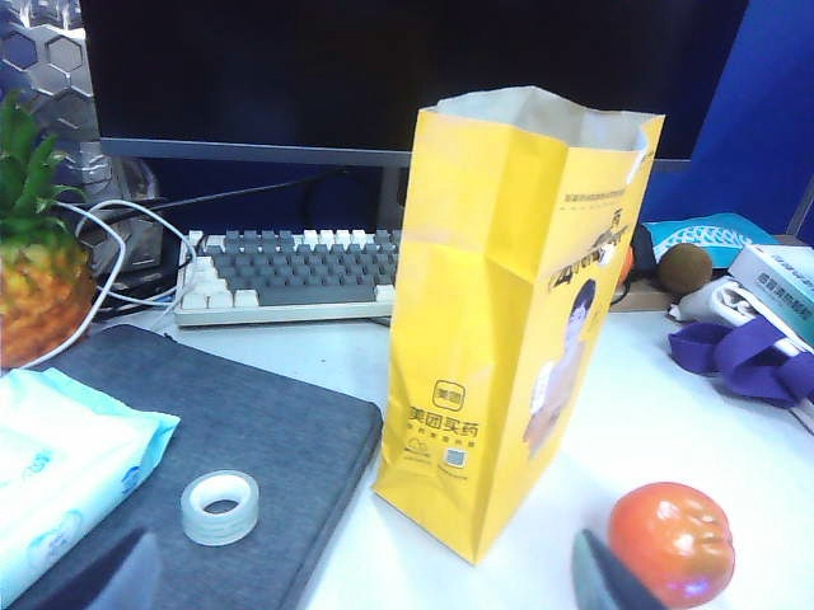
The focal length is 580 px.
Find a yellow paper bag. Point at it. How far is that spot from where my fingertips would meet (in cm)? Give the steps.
Where the fingertips would meet: pixel (361, 537), depth ≈ 9.5 cm
Yellow paper bag: pixel (529, 178), depth ≈ 28.1 cm
Ahead = object depth − fingertip depth = 28.1 − 9.5 = 18.6 cm
Right of the fingertips ≈ 6.4 cm
Down from the fingertips ≈ -10.0 cm
Distance = √(ahead² + right² + down²) = √(18.6² + 6.4² + (-10.0)²) = 22.1 cm
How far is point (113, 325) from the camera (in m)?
0.535
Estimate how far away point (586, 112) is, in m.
0.372
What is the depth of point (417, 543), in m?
0.404
